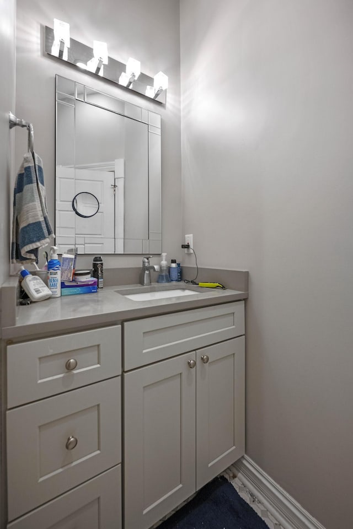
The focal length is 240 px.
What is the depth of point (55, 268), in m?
1.025
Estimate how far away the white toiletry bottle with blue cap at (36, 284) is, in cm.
92.1
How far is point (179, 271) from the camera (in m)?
1.581
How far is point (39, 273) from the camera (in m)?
1.113
